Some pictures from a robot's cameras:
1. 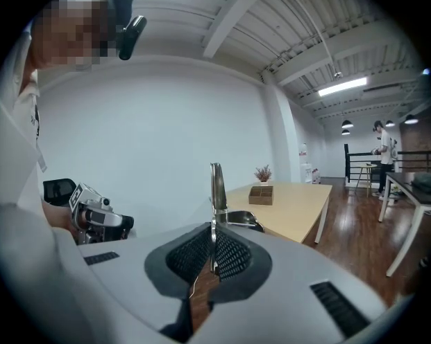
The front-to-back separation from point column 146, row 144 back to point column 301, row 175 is 0.973 m.
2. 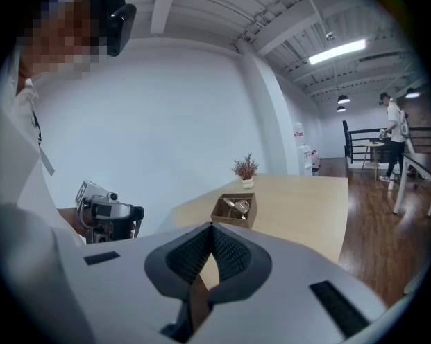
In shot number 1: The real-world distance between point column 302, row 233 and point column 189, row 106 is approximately 1.443 m.
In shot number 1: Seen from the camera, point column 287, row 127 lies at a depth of 1.598 m.
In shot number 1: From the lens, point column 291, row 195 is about 0.808 m away.
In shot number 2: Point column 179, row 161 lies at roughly 0.868 m from the camera.
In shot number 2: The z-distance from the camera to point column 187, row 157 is 0.898 m.
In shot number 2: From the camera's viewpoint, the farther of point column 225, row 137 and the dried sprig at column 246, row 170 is point column 225, row 137.
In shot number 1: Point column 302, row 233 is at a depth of 0.361 m.
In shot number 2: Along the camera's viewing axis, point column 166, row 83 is 0.764 m out.
